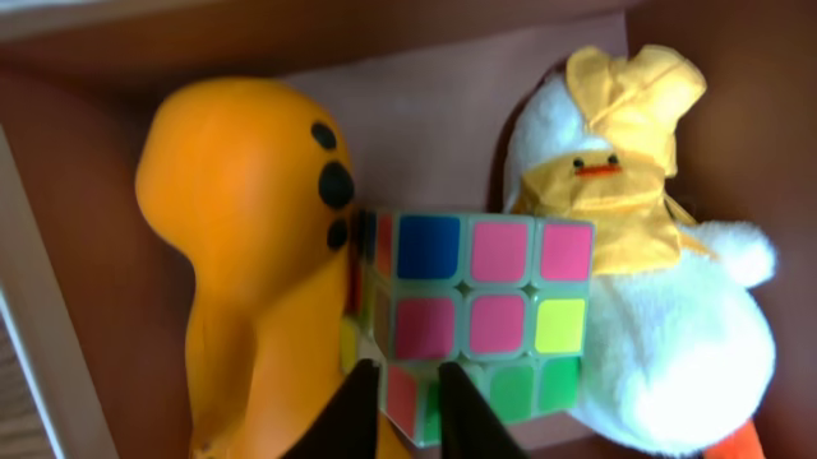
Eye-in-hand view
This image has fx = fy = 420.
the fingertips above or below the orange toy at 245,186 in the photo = below
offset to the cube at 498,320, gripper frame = right 2 cm / up 0 cm / forward 1 cm
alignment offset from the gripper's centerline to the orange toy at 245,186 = left 4 cm / up 3 cm
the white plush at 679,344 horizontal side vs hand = right
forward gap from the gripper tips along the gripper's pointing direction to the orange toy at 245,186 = 3 cm
